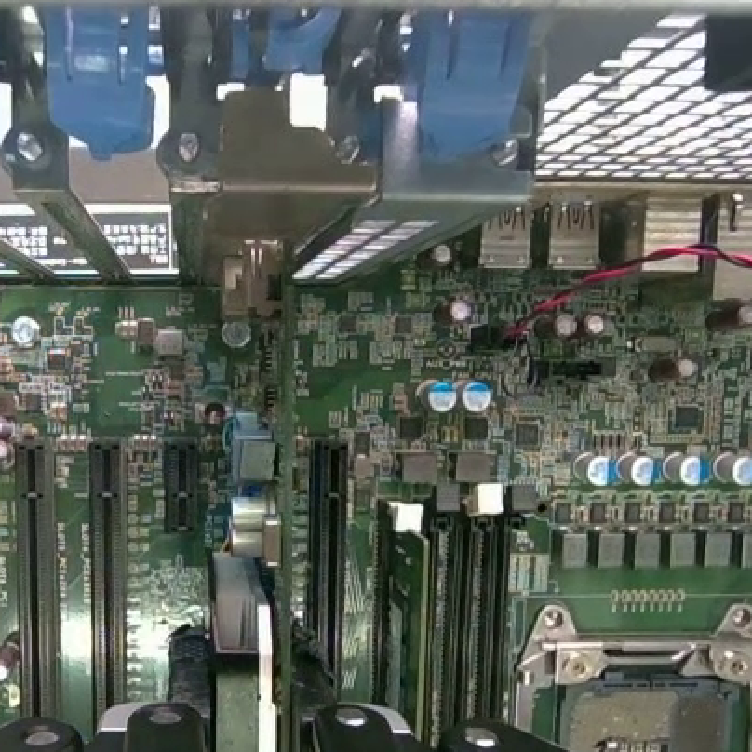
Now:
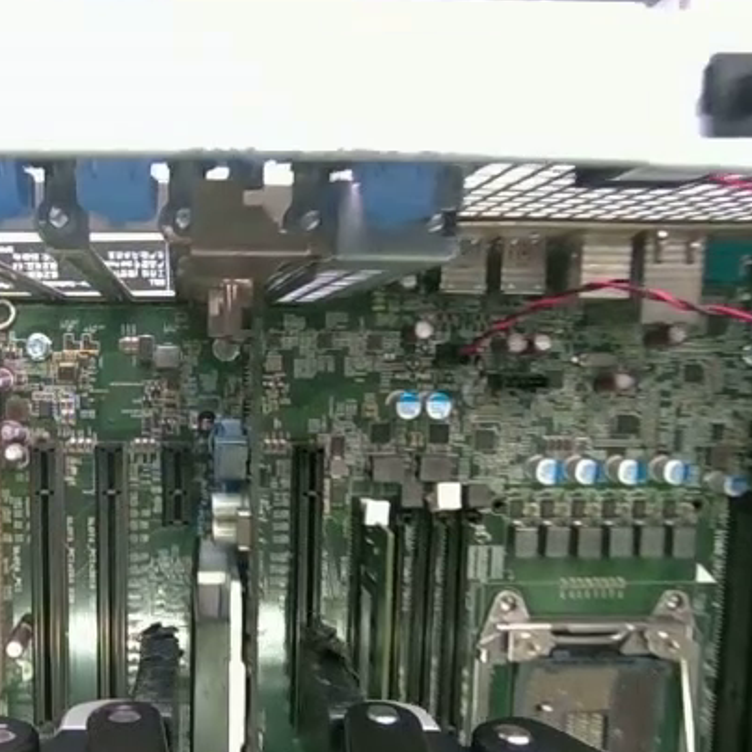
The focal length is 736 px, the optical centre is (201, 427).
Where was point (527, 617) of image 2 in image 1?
[575, 634]
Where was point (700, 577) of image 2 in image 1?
out of view
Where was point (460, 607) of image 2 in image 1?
[500, 624]
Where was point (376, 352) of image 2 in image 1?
[405, 337]
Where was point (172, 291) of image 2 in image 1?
[175, 269]
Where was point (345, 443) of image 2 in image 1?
[370, 440]
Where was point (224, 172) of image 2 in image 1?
[239, 86]
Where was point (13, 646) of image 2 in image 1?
out of view
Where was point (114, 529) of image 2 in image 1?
[111, 537]
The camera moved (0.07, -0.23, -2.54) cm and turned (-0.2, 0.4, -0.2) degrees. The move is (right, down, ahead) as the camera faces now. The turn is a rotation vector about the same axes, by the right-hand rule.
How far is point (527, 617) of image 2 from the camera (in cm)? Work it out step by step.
In image 1: (575, 634)
Lens distortion: small
With the camera's turn undone = (575, 634) rotated by (0.2, -0.4, 0.2) degrees = (567, 632)
Parallax in x = 567 - 527 = 40 px
Pixels from centre = 567 - 201 = 366 px
Depth = (focal length * move right - pixels from centre * move ahead) / parallax = (736 * 0.07 - 366 * (-2.54)) / 40 = (51.52 - (-929.64)) / 40 = 981.16 / 40 = 24.5 cm
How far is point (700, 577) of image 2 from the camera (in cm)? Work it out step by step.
In image 1: out of view, so can't triangulate
Depth by eye ~ 23.9 cm
